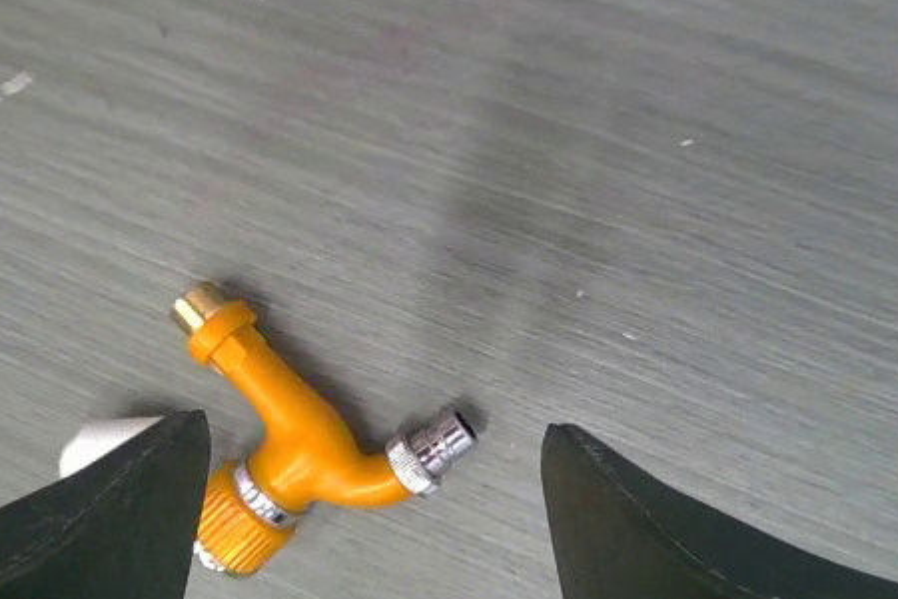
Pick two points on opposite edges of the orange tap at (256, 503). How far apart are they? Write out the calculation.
Physical size ~ 7.2 cm
Endpoints: (222, 572), (315, 389)
Apparent size = sqrt((315 - 222)**2 + (572 - 389)**2) = 205 px
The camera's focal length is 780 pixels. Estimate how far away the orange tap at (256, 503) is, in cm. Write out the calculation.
Depth = focal length * physical size / apparent size = 780 * 7.2 / 205 = 27.4 cm
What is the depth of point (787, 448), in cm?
25.0
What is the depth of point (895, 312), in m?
0.235
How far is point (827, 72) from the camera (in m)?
0.230
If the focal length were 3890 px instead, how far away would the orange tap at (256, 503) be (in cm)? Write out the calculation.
Depth = focal length * physical size / apparent size = 3890 * 7.2 / 205 = 136.6 cm
